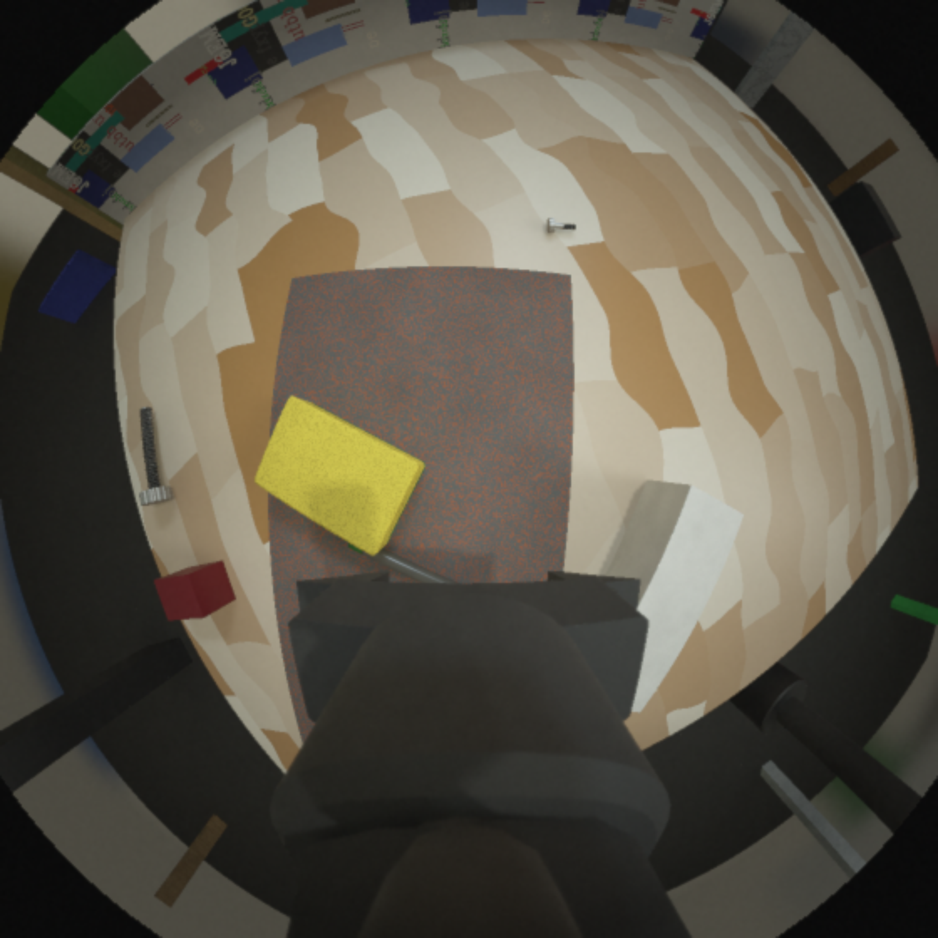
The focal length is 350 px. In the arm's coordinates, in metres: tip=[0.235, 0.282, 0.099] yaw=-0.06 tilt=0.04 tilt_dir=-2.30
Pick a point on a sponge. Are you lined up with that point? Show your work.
Sponge: pixel (339, 474)
Going straight down, the gripper lands at: (471, 531)
Gap right in the picture ≈ -0.089 m
Gap up in the picture ≈ 0.046 m
Picture right, in the arm's axes = (cos(yaw), sin(yaw)) = (cos(-0.06), sin(-0.06)) = (0.998, -0.060)
Picture up, in the arm's axes = (-sin(yaw), cos(yaw)) = (0.060, 0.998)
Move = gap right × picture right + gap up × picture up = -0.089 × (0.998, -0.060) + 0.046 × (0.060, 0.998) = (-0.086, 0.051) m
Target = tip + move = (0.235, 0.282) + (-0.086, 0.051) = (0.149, 0.333) m
Distance to move = √((-0.086)² + 0.051²) = 0.100 m
Lined up (within 0.02 m)? 0.100 ≥ 0.02, so no
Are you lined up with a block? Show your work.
Block: pixel (672, 568)
Going straight down, the gripper lands at: (471, 531)
Gap right in the picture ≈ 0.133 m
Gap up in the picture ≈ -0.017 m
Picture right, in the arm's axes = (cos(yaw), sin(yaw)) = (cos(-0.06), sin(-0.06)) = (0.998, -0.060)
Picture up, in the arm's axes = (-sin(yaw), cos(yaw)) = (0.060, 0.998)
Move = gap right × picture right + gap up × picture up = 0.133 × (0.998, -0.060) + (-0.017) × (0.060, 0.998) = (0.132, -0.025) m
Target = tip + move = (0.235, 0.282) + (0.132, -0.025) = (0.367, 0.257) m
Distance to move = √(0.132² + (-0.025)²) = 0.134 m
Lined up (within 0.02 m)? 0.134 ≥ 0.02, so no
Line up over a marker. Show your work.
Marker: pixel (404, 566)
Going straight down, the gripper lands at: (471, 531)
Gap right in the picture ≈ -0.050 m
Gap up in the picture ≈ -0.025 m
Picture right, in the arm's axes = (cos(yaw), sin(yaw)) = (cos(-0.06), sin(-0.06)) = (0.998, -0.060)
Picture up, in the arm's axes = (-sin(yaw), cos(yaw)) = (0.060, 0.998)
Move = gap right × picture right + gap up × picture up = -0.050 × (0.998, -0.060) + (-0.025) × (0.060, 0.998) = (-0.051, -0.022) m
Target = tip + move = (0.235, 0.282) + (-0.051, -0.022) = (0.184, 0.260) m
Distance to move = √((-0.051)² + (-0.022)²) = 0.056 m
Lined up before moving (within 0.02 m)? 0.056 ≥ 0.02, so no
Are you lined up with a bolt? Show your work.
Bolt: pixel (558, 226)
Going straight down, the gripper lands at: (471, 531)
Gap right in the picture ≈ 0.079 m
Gap up in the picture ≈ 0.259 m
Picture right, in the arm's axes = (cos(yaw), sin(yaw)) = (cos(-0.06), sin(-0.06)) = (0.998, -0.060)
Picture up, in the arm's axes = (-sin(yaw), cos(yaw)) = (0.060, 0.998)
Move = gap right × picture right + gap up × picture up = 0.079 × (0.998, -0.060) + 0.259 × (0.060, 0.998) = (0.094, 0.254) m
Target = tip + move = (0.235, 0.282) + (0.094, 0.254) = (0.329, 0.536) m
Distance to move = √(0.094² + 0.254²) = 0.271 m
Lined up (within 0.02 m)? 0.271 ≥ 0.02, so no
